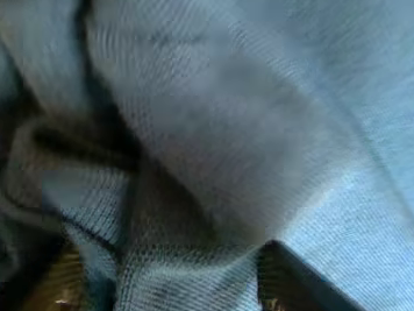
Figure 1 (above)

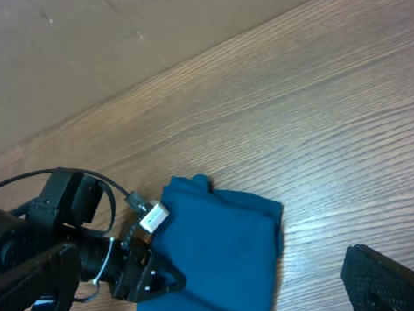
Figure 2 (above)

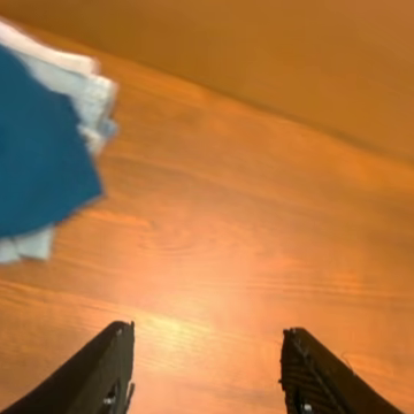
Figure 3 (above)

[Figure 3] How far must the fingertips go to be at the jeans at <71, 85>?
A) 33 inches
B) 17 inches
B
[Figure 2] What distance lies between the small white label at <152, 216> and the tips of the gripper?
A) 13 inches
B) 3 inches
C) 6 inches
A
